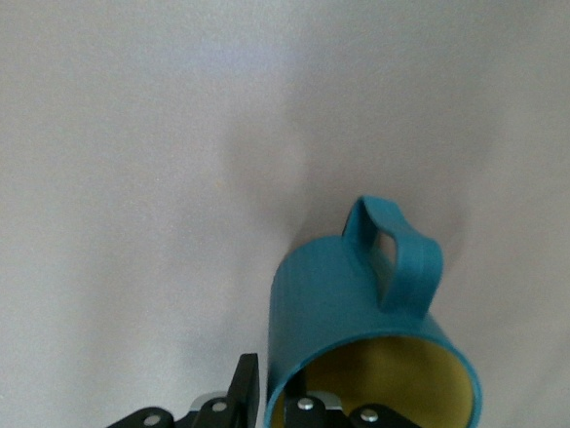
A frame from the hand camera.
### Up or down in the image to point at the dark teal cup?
Up, as the camera sees it.

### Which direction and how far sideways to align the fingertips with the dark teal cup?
29 millimeters right, approximately.

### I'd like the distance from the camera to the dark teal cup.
It's about 122 millimeters away.

